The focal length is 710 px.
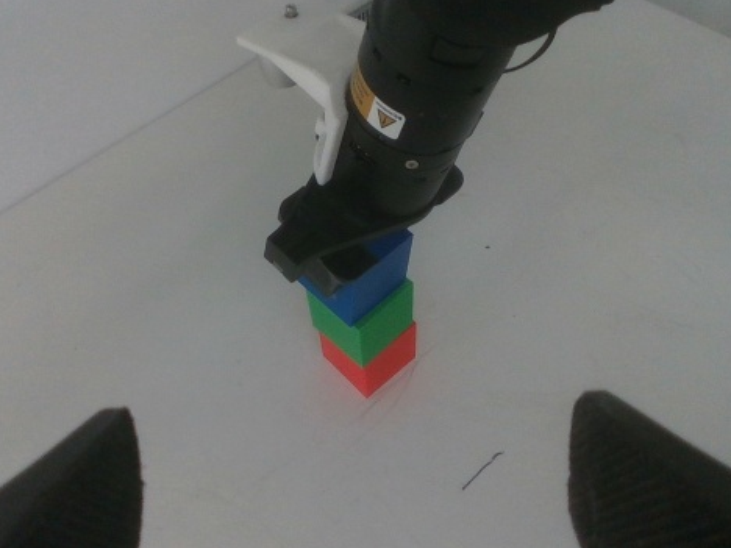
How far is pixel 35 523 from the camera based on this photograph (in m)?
0.081

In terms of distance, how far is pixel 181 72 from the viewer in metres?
0.708

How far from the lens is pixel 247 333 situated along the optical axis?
1.855 feet

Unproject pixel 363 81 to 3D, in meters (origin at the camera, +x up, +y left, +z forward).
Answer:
(0.078, 0.001, 0.288)

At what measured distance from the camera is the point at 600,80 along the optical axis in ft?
2.379

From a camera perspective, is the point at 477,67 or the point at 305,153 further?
the point at 305,153

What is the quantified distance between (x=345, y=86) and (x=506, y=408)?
292mm

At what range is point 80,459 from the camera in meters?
0.095

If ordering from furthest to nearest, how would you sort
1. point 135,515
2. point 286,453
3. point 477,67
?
point 286,453, point 477,67, point 135,515

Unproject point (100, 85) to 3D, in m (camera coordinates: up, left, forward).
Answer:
(0.175, 0.245, 0.649)

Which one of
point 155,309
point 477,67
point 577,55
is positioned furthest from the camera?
point 577,55

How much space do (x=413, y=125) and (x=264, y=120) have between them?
463 mm

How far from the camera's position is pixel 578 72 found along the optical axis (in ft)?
2.411

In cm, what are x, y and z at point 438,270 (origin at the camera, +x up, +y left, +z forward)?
(0.3, -6.0, 59.1)

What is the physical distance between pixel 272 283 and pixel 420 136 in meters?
0.325

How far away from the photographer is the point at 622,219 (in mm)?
610

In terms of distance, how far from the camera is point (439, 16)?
0.238m

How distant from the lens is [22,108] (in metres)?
0.605

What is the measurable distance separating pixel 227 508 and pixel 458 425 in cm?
17.0

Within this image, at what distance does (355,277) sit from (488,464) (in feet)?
0.594

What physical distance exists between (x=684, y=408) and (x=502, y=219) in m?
0.211

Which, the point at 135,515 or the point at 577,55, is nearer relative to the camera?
the point at 135,515

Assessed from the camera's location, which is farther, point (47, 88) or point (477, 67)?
point (47, 88)
